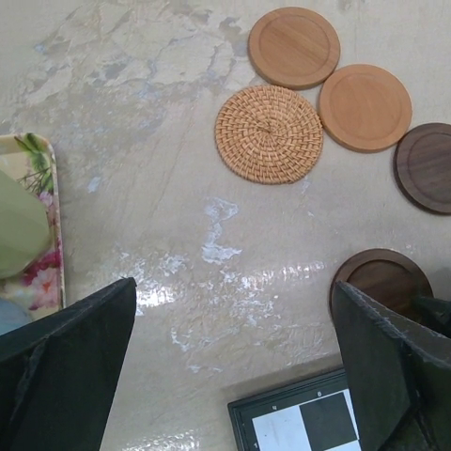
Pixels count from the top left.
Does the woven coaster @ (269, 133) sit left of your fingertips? no
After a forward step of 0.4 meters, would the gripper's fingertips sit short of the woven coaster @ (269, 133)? no
